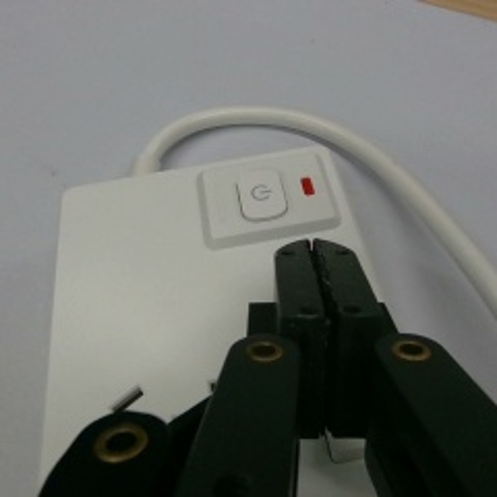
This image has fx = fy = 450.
In camera coordinates, the white power strip at pixel (x=174, y=235) has a depth of thirteen centimetres.
